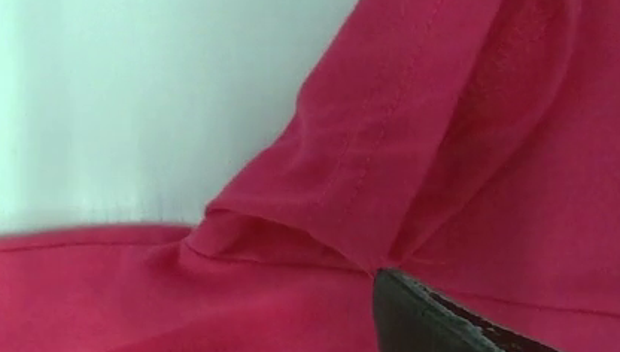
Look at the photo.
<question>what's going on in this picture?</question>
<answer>a reddish-pink piece of stitched fabric, which looks like a garment, lies folded on a pale surface with a dark gripper tip at the bottom edge.</answer>
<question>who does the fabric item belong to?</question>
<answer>i can't tell who owns it from a photo.</answer>
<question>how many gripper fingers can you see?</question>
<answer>just one is visible.</answer>
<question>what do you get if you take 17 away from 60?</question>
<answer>you get 43.</answer>
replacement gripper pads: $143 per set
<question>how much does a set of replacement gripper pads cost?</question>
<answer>a set costs $143.</answer>
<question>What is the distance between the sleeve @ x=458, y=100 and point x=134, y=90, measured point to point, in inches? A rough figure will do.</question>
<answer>4 in</answer>
